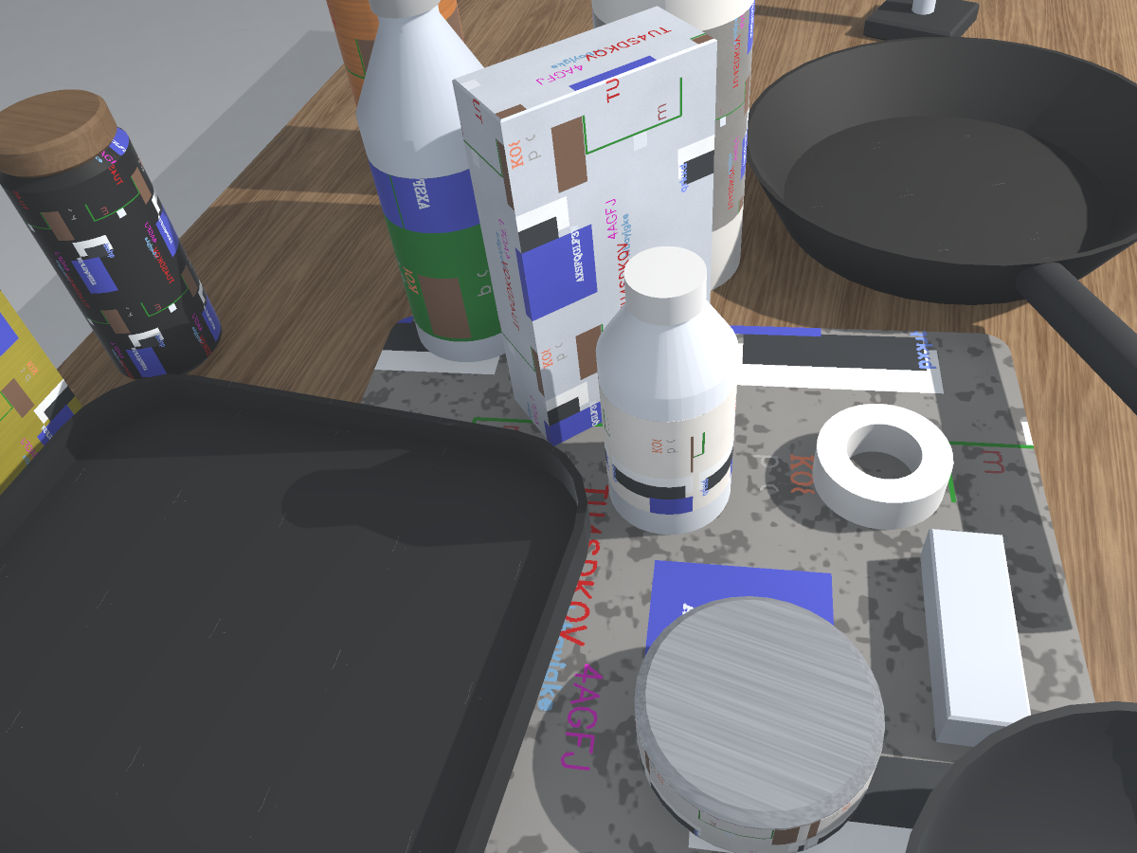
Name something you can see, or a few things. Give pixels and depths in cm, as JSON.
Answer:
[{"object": "block", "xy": [971, 637], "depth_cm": 33.6}]

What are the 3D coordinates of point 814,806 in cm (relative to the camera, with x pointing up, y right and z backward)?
(-12.0, 7.8, -28.8)

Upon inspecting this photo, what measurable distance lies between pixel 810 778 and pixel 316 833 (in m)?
0.175

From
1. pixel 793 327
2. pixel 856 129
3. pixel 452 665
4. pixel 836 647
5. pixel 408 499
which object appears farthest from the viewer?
pixel 856 129

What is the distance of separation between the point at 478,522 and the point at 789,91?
0.356 meters

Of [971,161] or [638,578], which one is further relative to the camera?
[971,161]

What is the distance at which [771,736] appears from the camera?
0.304 metres

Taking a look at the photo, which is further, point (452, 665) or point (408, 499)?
point (408, 499)

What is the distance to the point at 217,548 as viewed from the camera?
42.0 cm

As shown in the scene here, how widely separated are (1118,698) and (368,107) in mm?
384

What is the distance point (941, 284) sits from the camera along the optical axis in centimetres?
46.8

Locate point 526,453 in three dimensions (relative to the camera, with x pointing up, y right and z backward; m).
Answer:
(-0.013, -0.020, -0.431)

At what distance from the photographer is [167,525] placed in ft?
1.416

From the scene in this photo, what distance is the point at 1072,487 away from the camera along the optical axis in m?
0.403

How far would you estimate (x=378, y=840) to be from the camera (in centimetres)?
32.5

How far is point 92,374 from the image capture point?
0.516m

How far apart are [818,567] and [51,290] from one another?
6.083 feet

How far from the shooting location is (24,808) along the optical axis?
0.344 metres
